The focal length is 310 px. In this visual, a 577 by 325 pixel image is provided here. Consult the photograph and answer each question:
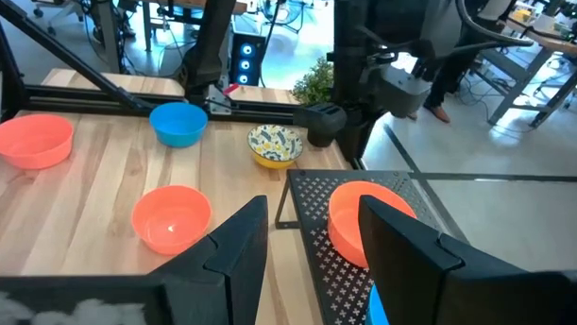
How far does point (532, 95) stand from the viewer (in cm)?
338.3

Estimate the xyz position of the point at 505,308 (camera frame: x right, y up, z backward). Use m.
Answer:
(0.032, -0.021, -0.044)

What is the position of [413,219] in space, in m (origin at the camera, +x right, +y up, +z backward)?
(0.034, -0.016, -0.084)

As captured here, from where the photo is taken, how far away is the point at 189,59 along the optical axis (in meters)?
0.640

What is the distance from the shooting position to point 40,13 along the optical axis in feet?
8.930

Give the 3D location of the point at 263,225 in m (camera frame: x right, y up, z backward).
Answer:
(-0.007, -0.019, -0.092)

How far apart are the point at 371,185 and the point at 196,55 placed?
0.444 m

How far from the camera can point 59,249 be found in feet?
1.488

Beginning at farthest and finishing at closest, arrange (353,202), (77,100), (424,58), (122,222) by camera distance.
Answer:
1. (77,100)
2. (122,222)
3. (353,202)
4. (424,58)

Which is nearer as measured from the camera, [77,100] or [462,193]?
[77,100]

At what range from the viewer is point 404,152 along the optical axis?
246.7cm

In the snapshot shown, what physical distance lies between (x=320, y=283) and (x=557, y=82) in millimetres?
4266

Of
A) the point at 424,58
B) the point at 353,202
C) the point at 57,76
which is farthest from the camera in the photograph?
the point at 57,76

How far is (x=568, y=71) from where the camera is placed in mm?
3202

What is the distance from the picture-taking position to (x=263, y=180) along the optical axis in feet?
2.117

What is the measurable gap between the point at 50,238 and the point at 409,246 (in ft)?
1.834

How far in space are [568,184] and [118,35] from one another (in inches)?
139.06

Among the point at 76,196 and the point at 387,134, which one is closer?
the point at 76,196

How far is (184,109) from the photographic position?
70.7cm

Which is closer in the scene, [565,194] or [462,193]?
[462,193]

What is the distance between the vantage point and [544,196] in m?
2.395

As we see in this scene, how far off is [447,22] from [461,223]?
202.6cm

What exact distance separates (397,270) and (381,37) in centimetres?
29.7
